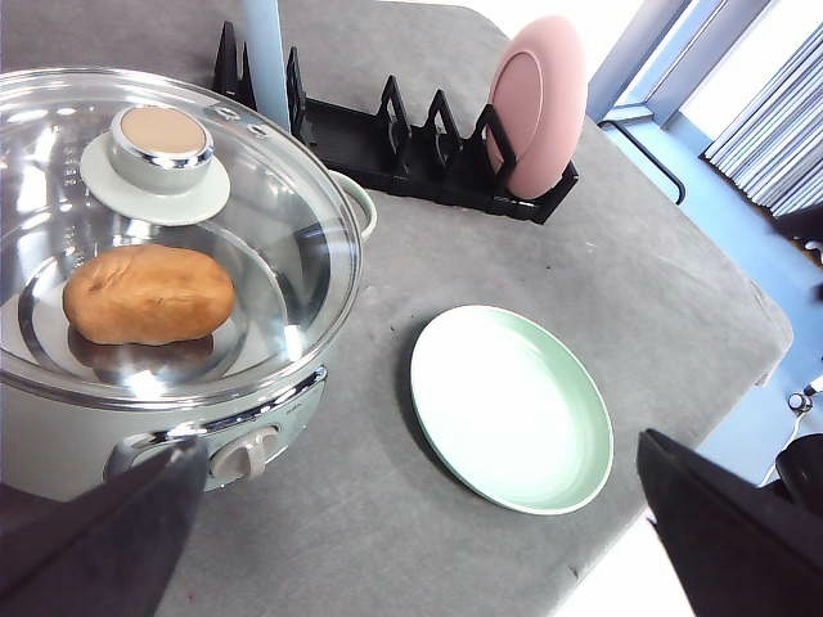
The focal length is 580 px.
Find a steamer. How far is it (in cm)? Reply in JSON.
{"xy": [167, 257], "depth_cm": 35.8}
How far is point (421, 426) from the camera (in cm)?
48.5
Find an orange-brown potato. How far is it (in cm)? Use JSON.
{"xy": [148, 295], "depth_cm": 34.2}
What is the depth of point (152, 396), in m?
0.261
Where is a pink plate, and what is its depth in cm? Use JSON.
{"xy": [534, 103], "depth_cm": 63.9}
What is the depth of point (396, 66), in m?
0.857
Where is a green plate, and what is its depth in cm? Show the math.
Location: (511, 405)
Edges: (425, 326), (596, 497)
Span in pixels = sqrt((596 - 425)**2 + (497 - 326)**2) = 242 px
True span ~ 20.7 cm
Distance from the camera = focal length * true span / span in pixels = 580 * 20.7 / 242 = 49.6 cm
